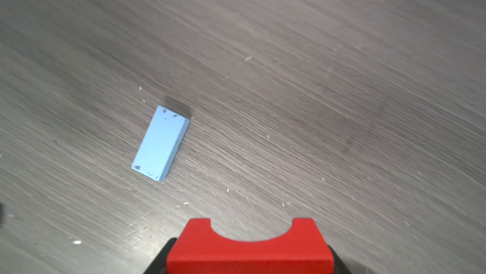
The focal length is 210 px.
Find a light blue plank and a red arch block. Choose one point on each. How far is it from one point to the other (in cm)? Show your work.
Light blue plank: at (161, 142), depth ≈ 19.4 cm
Red arch block: at (249, 270), depth ≈ 7.2 cm
Gap in the image plane ≈ 9.6 cm
Depth gap = 19.4 − 7.2 = 12.2 cm
Distance = √(gap in the image plane² + depth gap²) = √(9.6² + 12.2²) = 15.5 cm
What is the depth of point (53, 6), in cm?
21.6
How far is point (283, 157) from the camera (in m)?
0.204
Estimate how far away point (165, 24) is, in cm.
21.2
